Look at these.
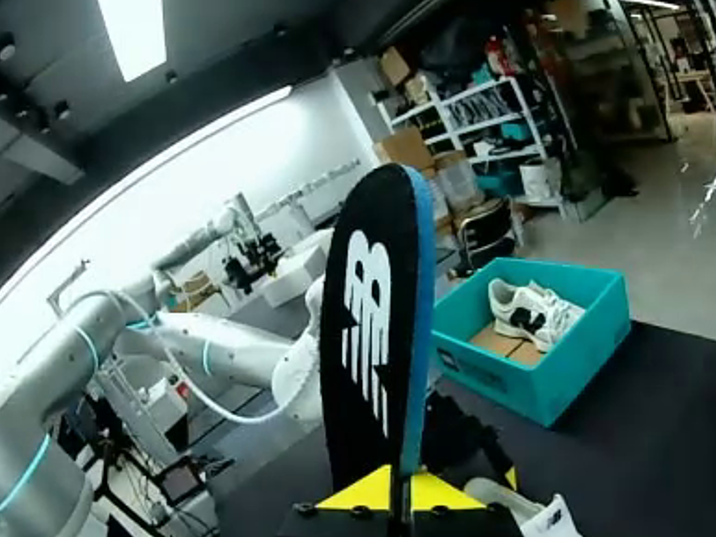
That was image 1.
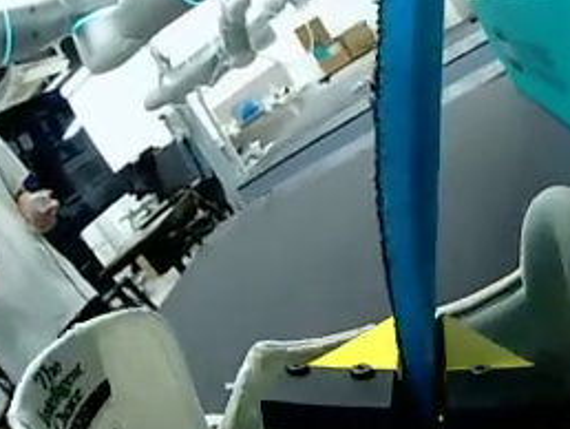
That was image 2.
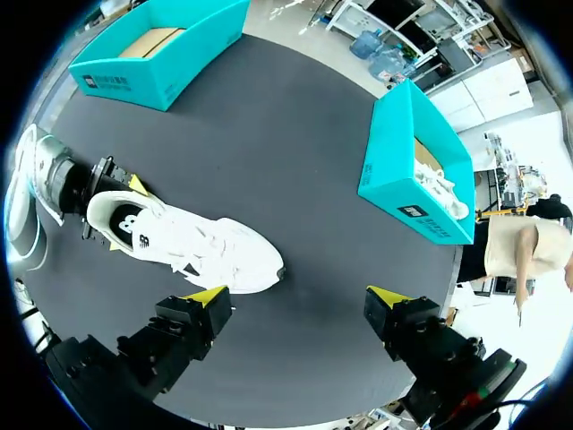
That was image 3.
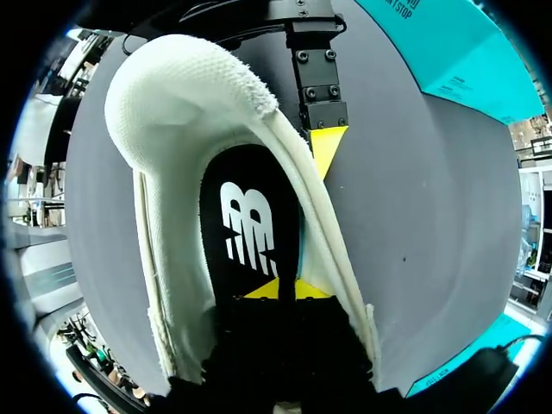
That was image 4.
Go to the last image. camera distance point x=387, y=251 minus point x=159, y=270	0.07m
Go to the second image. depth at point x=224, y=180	2.27m
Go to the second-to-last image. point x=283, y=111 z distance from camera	0.33m
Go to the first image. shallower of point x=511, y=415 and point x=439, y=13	Point x=511, y=415
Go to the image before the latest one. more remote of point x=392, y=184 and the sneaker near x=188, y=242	Point x=392, y=184
